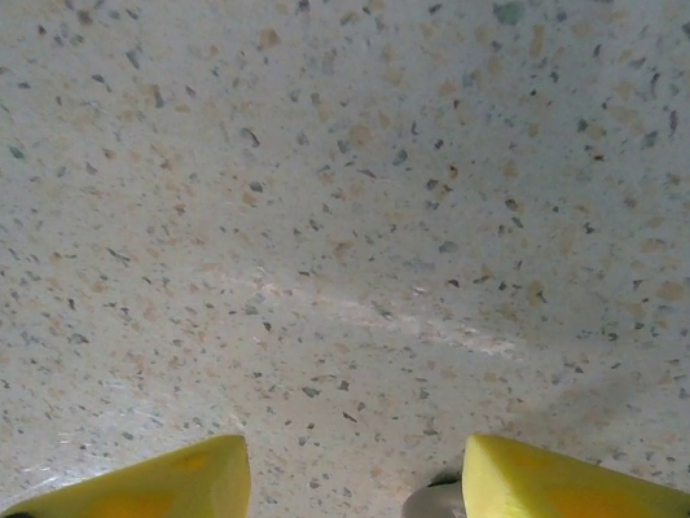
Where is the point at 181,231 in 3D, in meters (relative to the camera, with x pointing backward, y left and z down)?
(-0.120, 0.038, -0.007)

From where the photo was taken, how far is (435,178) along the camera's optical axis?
0.321 feet

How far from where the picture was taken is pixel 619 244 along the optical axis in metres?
0.093

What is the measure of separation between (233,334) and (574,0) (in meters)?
0.101

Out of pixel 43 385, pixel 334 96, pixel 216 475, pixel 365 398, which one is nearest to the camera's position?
pixel 216 475

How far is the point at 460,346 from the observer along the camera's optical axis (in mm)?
112

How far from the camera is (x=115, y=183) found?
11.9 cm

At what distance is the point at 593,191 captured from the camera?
0.091 m

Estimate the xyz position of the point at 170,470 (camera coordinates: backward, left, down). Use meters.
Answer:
(-0.074, 0.026, 0.031)

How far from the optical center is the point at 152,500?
6.9 cm

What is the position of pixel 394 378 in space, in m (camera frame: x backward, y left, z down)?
(-0.121, -0.012, 0.029)

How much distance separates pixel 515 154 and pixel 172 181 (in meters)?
0.073

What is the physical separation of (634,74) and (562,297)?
0.138 feet

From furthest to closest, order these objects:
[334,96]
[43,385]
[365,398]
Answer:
[43,385]
[365,398]
[334,96]

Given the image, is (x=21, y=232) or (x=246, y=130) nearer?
(x=246, y=130)

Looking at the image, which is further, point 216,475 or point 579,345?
point 579,345

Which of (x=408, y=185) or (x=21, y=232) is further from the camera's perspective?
(x=21, y=232)

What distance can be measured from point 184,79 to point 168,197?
0.089ft

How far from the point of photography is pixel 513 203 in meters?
0.096

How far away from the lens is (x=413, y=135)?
9.6 cm

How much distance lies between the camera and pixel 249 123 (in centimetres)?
10.4

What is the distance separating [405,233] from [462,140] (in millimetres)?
22

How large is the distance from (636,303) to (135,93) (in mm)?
111
